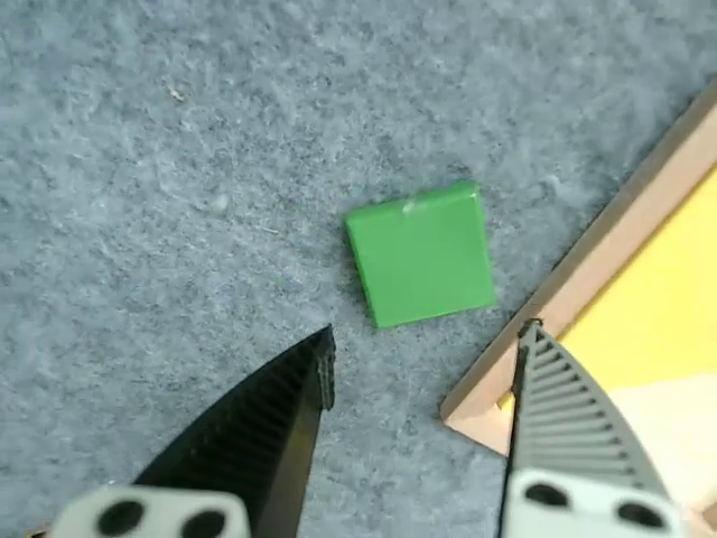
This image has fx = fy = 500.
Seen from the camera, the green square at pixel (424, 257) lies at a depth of 140 mm.
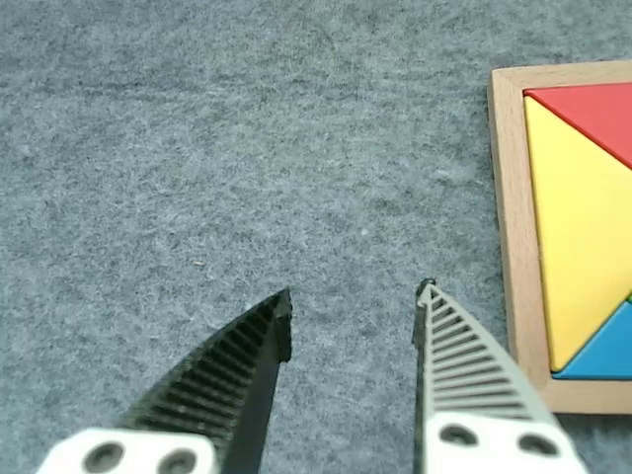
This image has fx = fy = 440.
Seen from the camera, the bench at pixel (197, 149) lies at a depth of 193 mm.
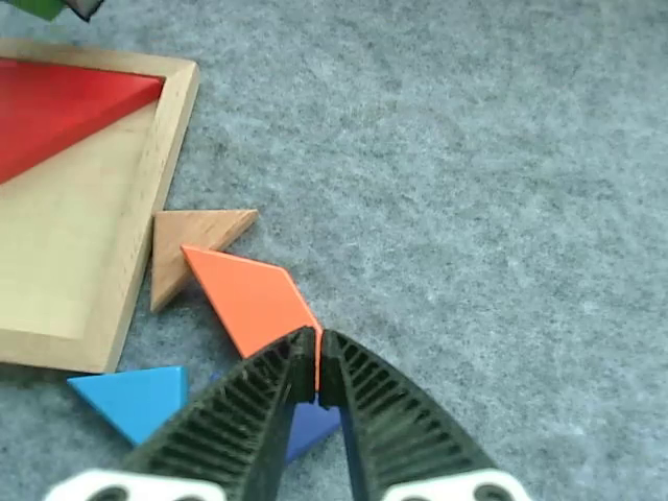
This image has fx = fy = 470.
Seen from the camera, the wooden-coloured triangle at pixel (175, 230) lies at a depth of 160 mm.
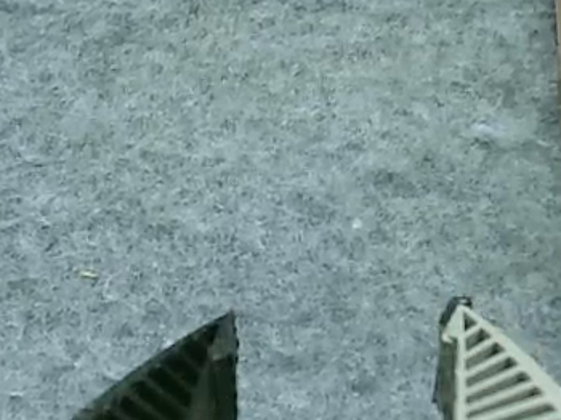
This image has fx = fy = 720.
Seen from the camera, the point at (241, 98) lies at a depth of 187 mm.
